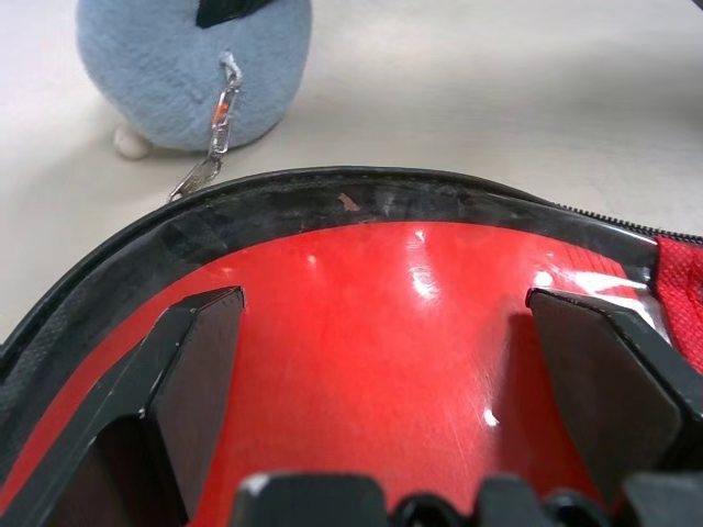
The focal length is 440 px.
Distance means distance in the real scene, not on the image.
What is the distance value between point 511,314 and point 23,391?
11.4cm

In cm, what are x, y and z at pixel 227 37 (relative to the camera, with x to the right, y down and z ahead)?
(-3.8, -7.1, 13.3)

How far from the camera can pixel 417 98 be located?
19.6 centimetres

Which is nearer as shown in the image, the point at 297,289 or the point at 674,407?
the point at 674,407

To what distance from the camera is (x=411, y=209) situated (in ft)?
0.43

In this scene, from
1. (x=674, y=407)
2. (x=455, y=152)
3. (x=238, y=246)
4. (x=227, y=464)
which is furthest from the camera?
(x=455, y=152)

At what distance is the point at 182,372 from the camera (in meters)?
0.07

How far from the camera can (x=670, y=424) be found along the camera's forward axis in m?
0.06

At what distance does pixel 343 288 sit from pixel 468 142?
0.10 m

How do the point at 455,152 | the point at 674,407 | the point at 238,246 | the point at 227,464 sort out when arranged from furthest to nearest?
the point at 455,152, the point at 238,246, the point at 227,464, the point at 674,407

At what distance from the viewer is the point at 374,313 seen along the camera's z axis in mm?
111

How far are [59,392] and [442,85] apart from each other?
7.47 inches

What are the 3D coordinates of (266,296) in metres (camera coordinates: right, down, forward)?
(-0.022, 0.008, 0.114)

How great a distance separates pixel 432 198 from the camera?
13.2 centimetres

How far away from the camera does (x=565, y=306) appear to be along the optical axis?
9.0 cm

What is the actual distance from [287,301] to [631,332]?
76mm

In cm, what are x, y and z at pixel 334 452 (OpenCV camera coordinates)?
(-0.3, 4.0, 9.1)

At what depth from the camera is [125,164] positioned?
16.7 centimetres

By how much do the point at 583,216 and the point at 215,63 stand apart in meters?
0.12

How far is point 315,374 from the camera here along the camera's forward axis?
10.1 cm

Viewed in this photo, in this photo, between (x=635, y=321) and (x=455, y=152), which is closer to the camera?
(x=635, y=321)

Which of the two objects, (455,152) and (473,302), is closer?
(473,302)

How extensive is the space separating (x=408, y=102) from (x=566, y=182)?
0.08 meters
